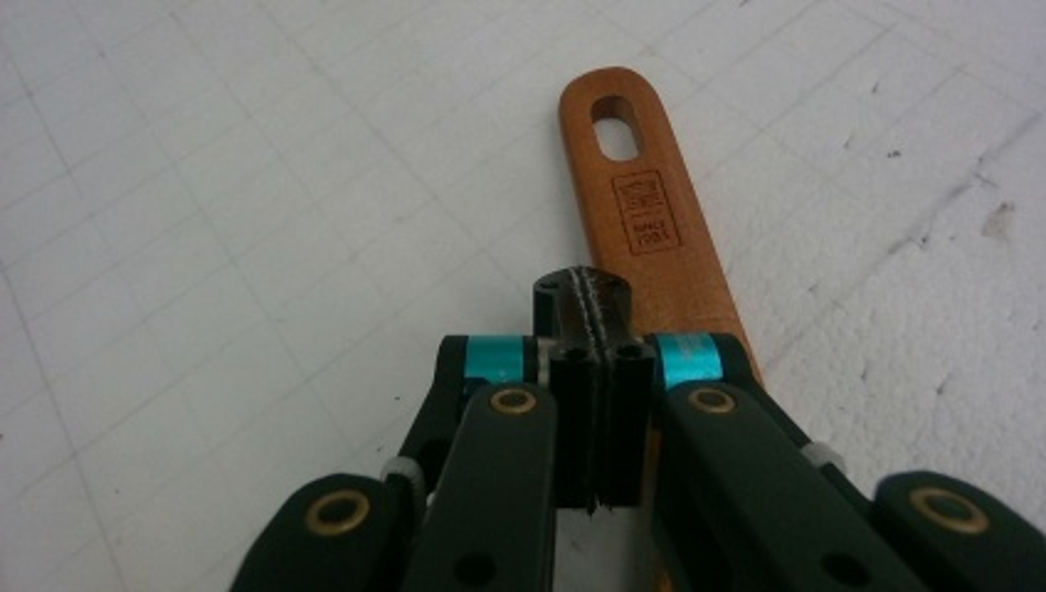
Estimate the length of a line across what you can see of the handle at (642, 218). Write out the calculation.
Physical size ≈ 2.4 cm
Endpoints: (588, 237), (695, 200)
Apparent size = √((695 - 588)² + (237 - 200)²) = 113 px
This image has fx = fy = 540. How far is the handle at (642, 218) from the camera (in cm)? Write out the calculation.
Distance = focal length × physical size / apparent size = 540 × 2.4 / 113 = 11.5 cm
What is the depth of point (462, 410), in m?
0.077
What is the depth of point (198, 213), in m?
0.136
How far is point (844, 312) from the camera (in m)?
0.106
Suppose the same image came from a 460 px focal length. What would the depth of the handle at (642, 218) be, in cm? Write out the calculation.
Distance = focal length × physical size / apparent size = 460 × 2.4 / 113 = 9.8 cm
